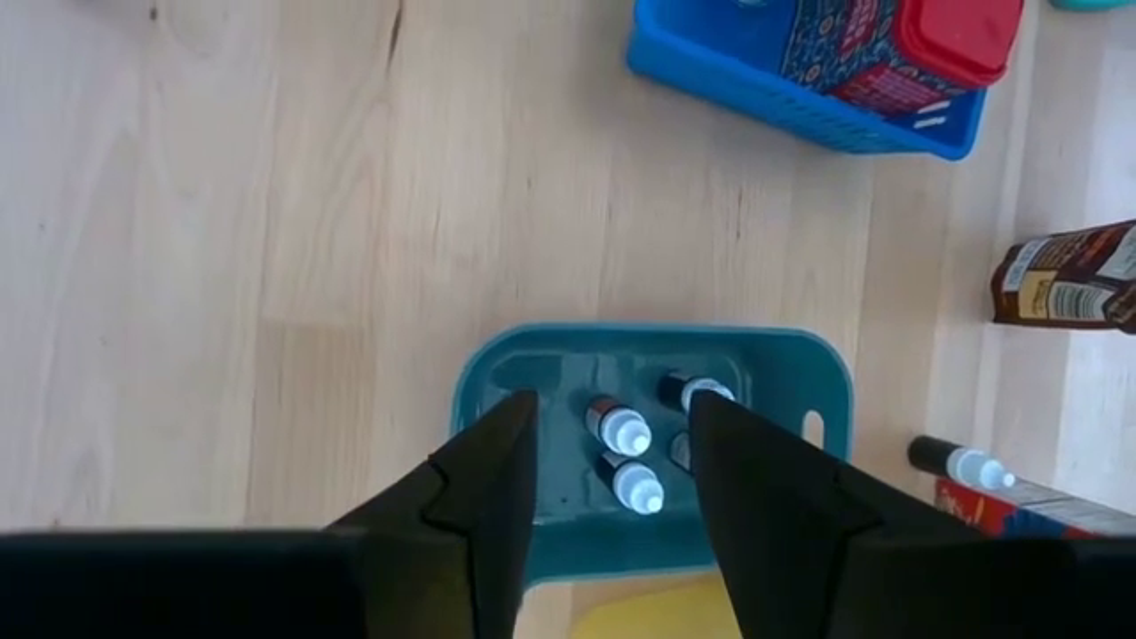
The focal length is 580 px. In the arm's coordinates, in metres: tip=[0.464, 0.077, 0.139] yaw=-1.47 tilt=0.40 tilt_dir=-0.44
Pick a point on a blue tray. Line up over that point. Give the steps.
Blue tray: at (574, 361)
Going straight down, the gripper lands at: (519, 355)
Error right in the image ≈ 0.025 m
Error up in the image ≈ -0.003 m
Image right, in the arm's axes = (cos(yaw), sin(yaw)) = (cos(-1.47), sin(-1.47)) = (0.101, -0.995)
Image up, in the arm's axes = (-sin(yaw), cos(yaw)) = (0.995, 0.101)
Move = error right × image right + error up × image up = 0.025 × (0.101, -0.995) + (-0.003) × (0.995, 0.101) = (0.000, -0.025) m
New position = tip + move = (0.464, 0.077) + (0.000, -0.025) = (0.464, 0.052) m
Length of the move = √(0.000² + (-0.025)²) = 0.025 m
Lined up already (within 0.02 m)? 0.025 ≥ 0.02, so no
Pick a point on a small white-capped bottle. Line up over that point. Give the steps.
Small white-capped bottle: at (616, 425)
Going straight down, the gripper lands at: (519, 355)
Error right in the image ≈ 0.035 m
Error up in the image ≈ -0.026 m
Image right, in the arm's axes = (cos(yaw), sin(yaw)) = (cos(-1.47), sin(-1.47)) = (0.101, -0.995)
Image up, in the arm's axes = (-sin(yaw), cos(yaw)) = (0.995, 0.101)
Move = error right × image right + error up × image up = 0.035 × (0.101, -0.995) + (-0.026) × (0.995, 0.101) = (-0.022, -0.037) m
New position = tip + move = (0.464, 0.077) + (-0.022, -0.037) = (0.442, 0.040) m
Length of the move = √((-0.022)² + (-0.037)²) = 0.043 m
Lined up already (within 0.02 m)? 0.043 ≥ 0.02, so no
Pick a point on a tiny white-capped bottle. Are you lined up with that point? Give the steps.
Tiny white-capped bottle: at (677, 382)
Going straight down, the gripper lands at: (519, 355)
Error right in the image ≈ 0.070 m
Error up in the image ≈ -0.012 m
Image right, in the arm's axes = (cos(yaw), sin(yaw)) = (cos(-1.47), sin(-1.47)) = (0.101, -0.995)
Image up, in the arm's axes = (-sin(yaw), cos(yaw)) = (0.995, 0.101)
Move = error right × image right + error up × image up = 0.070 × (0.101, -0.995) + (-0.012) × (0.995, 0.101) = (-0.005, -0.071) m
New position = tip + move = (0.464, 0.077) + (-0.005, -0.071) = (0.459, 0.006) m
Length of the move = √((-0.005)² + (-0.071)²) = 0.071 m
Lined up (within 0.02 m)? 0.071 ≥ 0.02, so no
